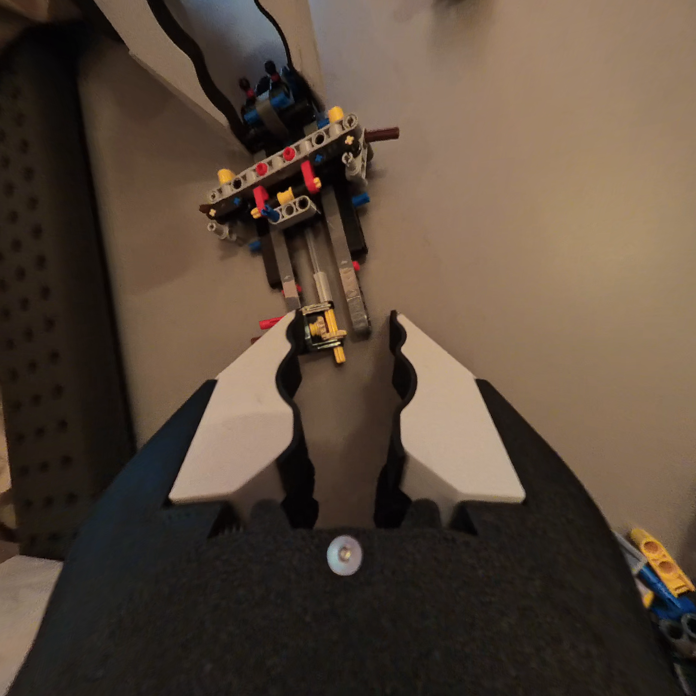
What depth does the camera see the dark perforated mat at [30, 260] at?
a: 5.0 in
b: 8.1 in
b
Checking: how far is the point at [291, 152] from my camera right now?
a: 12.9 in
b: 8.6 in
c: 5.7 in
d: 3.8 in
c
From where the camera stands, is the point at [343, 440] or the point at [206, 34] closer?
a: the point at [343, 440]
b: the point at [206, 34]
a
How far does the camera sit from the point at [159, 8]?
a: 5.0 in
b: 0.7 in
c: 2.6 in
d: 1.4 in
a
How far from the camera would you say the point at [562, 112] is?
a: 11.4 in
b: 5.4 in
b
